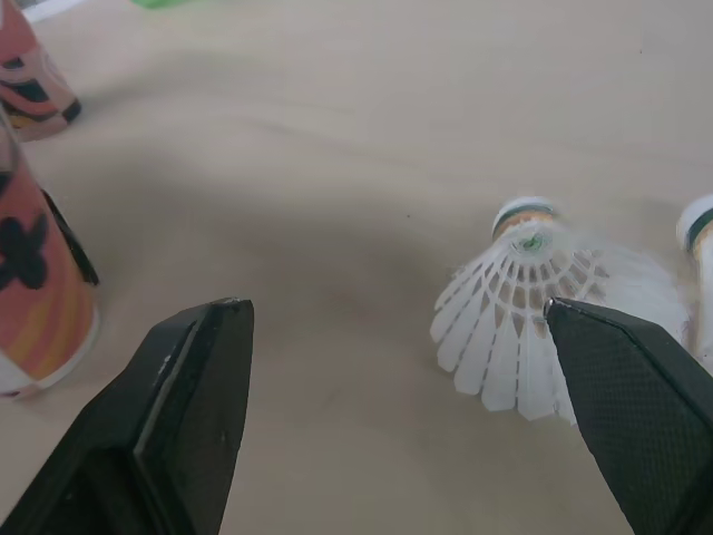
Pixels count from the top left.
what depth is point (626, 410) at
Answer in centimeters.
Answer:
Approximately 7.1 centimeters.
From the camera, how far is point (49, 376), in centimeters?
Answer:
17.6 centimeters, roughly.
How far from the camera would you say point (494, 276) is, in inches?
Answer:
I'd estimate 6.3 inches.
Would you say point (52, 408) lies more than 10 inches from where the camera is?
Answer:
No.
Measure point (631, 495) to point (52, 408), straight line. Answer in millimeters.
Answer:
Roughly 188 millimeters.
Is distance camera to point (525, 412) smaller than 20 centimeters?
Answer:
Yes.
